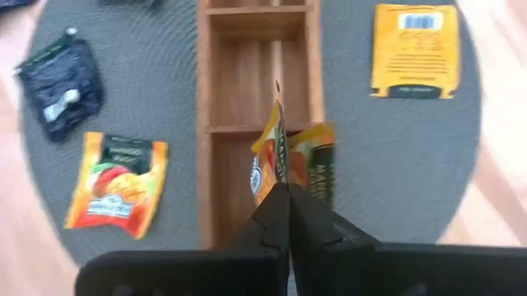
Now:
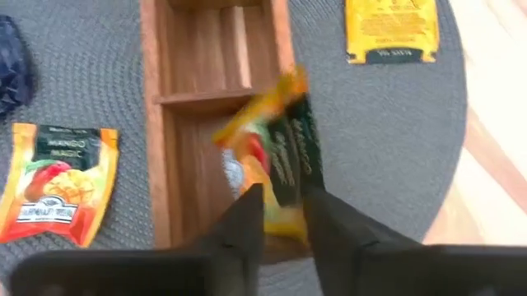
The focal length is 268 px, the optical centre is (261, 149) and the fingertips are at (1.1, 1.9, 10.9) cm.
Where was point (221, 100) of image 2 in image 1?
[258, 132]
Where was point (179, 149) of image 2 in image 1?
[219, 166]
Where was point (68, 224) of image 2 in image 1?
[126, 219]
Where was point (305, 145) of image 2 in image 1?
[324, 184]
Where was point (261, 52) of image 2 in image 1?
[294, 83]
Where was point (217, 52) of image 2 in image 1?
[256, 82]
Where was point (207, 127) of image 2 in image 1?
[243, 145]
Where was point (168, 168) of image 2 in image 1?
[212, 185]
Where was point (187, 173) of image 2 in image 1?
[223, 186]
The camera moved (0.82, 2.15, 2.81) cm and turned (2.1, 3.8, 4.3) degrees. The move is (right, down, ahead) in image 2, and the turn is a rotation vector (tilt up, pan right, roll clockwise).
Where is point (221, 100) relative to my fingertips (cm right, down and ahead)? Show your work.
Same point in image 1: (258, 132)
Lens distortion: small
Without the rotation = (258, 132) rotated by (-2.1, -3.8, -4.3) degrees = (239, 143)
Disparity in y = 143 - 100 = 43 px
Pixels from centre = 143 - 149 = -6 px
Depth = (focal length × move down - pixels from centre × move ahead) / disparity = (268 × 2.15 - (-6) × 2.81) / 43 = (576.2 - (-16.86)) / 43 = 593.06 / 43 = 13.8 cm
Right of the camera = (x - centre x) × depth / focal length = (221 - 261) × 13.8 / 268 = -2.1 cm
Down from the camera = (y - centre y) × depth / focal length = (100 - 149) × 13.8 / 268 = -2.5 cm
From the fingertips = (right, down, depth) - fingertips = (-2.1, -2.5, 13.8) - (1.1, 1.9, 10.9) = (-3.2, -4.4, 2.9) cm
Would closing now pinch that exact spot? no
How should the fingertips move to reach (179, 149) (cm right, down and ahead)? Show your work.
Same point in image 1: (219, 166)
Lens distortion: small
Without the rotation = (219, 166) rotated by (-2.1, -3.8, -4.3) degrees = (202, 180)
Disparity in y = 180 - 149 = 31 px
Pixels from centre = 180 - 149 = 31 px
Depth = (focal length × move down - pixels from centre × move ahead) / disparity = (268 × 2.15 - 31 × 2.81) / 31 = (576.2 - 87.11) / 31 = 489.09 / 31 = 15.8 cm
Right of the camera = (x - centre x) × depth / focal length = (179 - 261) × 15.8 / 268 = -4.8 cm
Down from the camera = (y - centre y) × depth / focal length = (149 - 149) × 15.8 / 268 = 0.0 cm
From the fingertips = (right, down, depth) - fingertips = (-4.8, 0.0, 15.8) - (1.1, 1.9, 10.9) = (-5.9, -1.9, 4.9) cm
Would closing now pinch that exact spot? no
